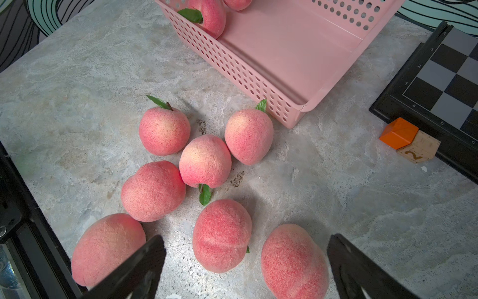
**Question:** I want to know the distance between the gripper fingertips and the cork block seen at column 419, row 152. (Unit: centimeters) Roughly is fine.
**Answer:** Approximately 29 centimetres

**Question:** which way to nudge the arm for the orange cube seen at column 399, row 133, left or right
**Answer:** Right

**Question:** Let me know the depth of the orange cube seen at column 399, row 133. (Unit: centimeters) Roughly is fine.
**Answer:** Approximately 24 centimetres

